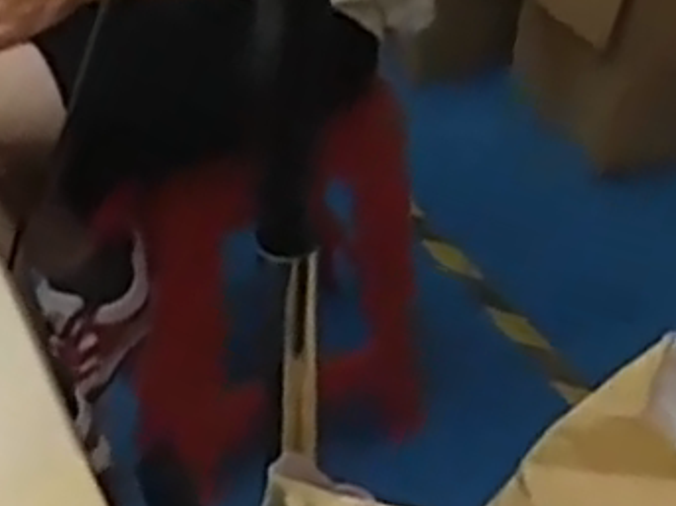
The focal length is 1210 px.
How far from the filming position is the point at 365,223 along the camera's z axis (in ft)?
4.541

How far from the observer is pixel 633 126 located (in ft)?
6.090

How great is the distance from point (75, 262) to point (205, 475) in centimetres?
30.7

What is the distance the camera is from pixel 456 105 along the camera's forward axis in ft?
5.920

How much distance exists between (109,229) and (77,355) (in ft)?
0.549

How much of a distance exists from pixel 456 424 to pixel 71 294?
0.475 metres

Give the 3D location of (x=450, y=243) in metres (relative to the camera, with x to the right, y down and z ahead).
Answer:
(0.168, -0.014, 1.881)

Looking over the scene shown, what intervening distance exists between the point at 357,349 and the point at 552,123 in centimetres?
62.2

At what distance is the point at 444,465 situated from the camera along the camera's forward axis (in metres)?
1.432

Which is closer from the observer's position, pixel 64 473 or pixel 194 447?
pixel 64 473

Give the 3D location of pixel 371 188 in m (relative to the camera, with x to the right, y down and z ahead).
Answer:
(0.036, -0.072, 1.369)

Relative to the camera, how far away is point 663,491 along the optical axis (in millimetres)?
837

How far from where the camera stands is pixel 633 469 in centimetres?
85.1

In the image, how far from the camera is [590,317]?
1.934 metres

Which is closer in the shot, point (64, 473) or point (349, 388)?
point (64, 473)

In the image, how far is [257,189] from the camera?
132.3 centimetres

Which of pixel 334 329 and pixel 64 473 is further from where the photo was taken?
pixel 334 329

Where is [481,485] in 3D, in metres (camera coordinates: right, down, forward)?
(0.166, 0.272, 1.437)

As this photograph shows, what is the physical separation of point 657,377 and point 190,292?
2.219 feet

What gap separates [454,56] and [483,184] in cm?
19.9

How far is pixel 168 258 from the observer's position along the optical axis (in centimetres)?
134.5
